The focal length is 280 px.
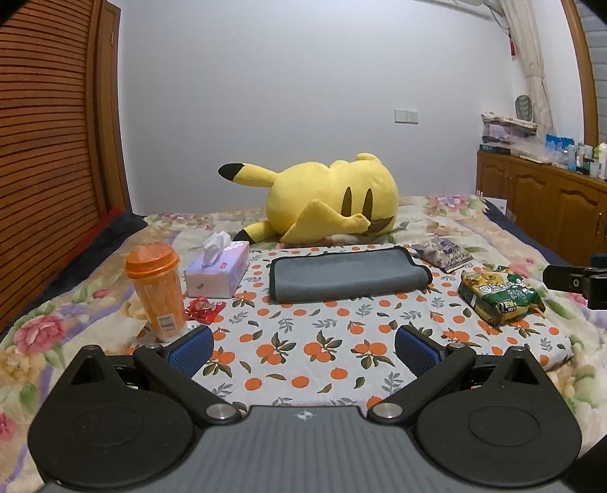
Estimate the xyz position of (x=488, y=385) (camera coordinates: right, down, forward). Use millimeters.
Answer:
(52, 35, 63)

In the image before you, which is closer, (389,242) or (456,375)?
(456,375)

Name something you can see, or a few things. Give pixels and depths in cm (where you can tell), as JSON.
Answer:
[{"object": "floral bedspread", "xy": [38, 341]}, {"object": "red crinkled wrapper", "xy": [203, 309], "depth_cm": 44.6}, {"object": "yellow plush toy", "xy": [334, 205], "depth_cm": 76.4}]

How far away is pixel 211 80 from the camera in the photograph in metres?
1.488

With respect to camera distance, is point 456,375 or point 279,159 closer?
point 456,375

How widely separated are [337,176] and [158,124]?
1525 mm

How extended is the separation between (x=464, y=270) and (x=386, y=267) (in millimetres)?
196

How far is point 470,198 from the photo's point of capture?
1082 millimetres

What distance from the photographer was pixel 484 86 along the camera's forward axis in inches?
59.22

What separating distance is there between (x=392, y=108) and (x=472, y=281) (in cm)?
161.0

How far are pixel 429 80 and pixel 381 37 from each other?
1.461ft

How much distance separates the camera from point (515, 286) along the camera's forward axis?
0.419 metres

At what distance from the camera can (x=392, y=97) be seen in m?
1.585

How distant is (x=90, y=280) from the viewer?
53.9 cm

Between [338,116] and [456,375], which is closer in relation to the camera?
[456,375]

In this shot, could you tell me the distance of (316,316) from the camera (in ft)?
1.464

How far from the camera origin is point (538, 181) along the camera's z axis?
1.140 m

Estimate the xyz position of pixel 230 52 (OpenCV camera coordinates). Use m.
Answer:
(-0.495, -1.366, 1.416)
